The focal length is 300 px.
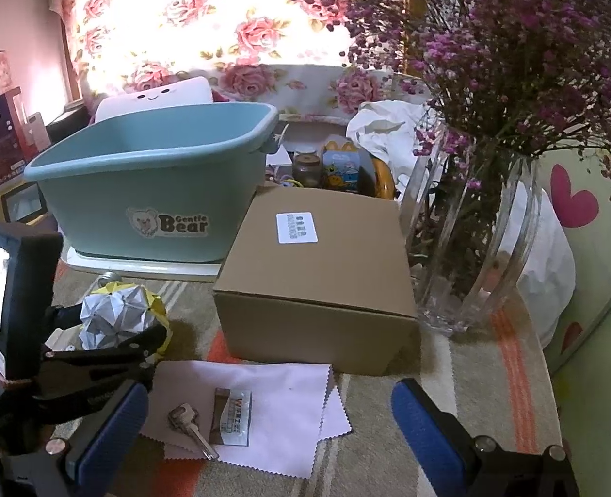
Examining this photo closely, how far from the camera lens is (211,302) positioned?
11.85 inches

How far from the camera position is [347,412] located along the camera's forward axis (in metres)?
0.212

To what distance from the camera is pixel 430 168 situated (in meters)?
0.221

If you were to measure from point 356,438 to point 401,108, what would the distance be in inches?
35.21

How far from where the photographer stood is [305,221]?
24.9 centimetres

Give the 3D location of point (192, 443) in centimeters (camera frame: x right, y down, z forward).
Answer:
(-8.3, 14.5, 17.7)

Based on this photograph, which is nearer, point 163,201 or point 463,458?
point 463,458

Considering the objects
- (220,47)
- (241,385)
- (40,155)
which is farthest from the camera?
(220,47)

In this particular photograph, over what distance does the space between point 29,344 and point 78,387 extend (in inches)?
1.46

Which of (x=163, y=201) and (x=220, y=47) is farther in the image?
(x=220, y=47)

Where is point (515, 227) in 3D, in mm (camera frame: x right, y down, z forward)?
(171, -24, 198)

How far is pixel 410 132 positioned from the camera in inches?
30.76

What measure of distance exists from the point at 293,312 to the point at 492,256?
0.565ft

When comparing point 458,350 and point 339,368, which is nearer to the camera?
point 339,368

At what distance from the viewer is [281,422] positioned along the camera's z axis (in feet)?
0.652

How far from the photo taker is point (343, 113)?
3.314ft

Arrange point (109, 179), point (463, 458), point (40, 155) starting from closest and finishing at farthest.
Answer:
point (463, 458) → point (109, 179) → point (40, 155)

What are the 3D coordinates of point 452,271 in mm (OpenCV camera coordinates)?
(126, 16, 234)

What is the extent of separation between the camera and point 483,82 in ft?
0.458

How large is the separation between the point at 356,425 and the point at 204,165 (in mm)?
257

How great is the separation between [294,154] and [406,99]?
18.66 inches

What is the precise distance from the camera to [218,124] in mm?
443

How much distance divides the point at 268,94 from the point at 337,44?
317 mm
